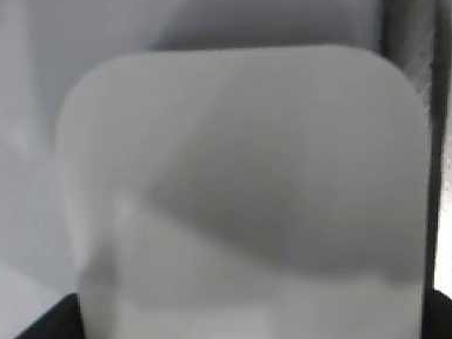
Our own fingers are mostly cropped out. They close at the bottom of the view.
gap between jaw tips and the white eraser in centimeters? ~2.1 centimetres
